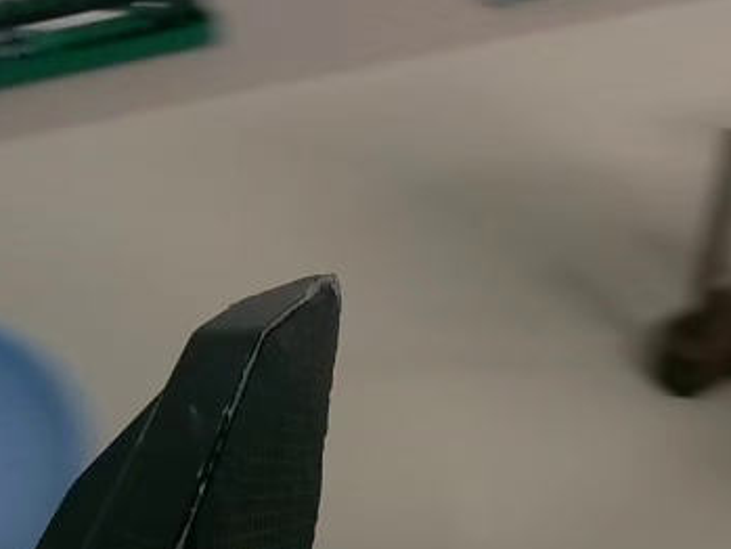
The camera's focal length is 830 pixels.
Guess how far the point at [300, 296] is from the lens. about 0.093 m
Guess how far the point at [5, 363] is from the lens. about 0.275 m
Guess how far the point at [254, 304] is from the lens. about 0.090 m
Guess how far the point at [334, 332] is from the lens. about 0.105 m
Guess how far the point at [216, 390] is from the lens. about 0.073 m
Guess how far the point at [233, 376] is from the lens. about 0.074 m
Is the point at [204, 451] nearer than 0.12 m to the camera or not? yes
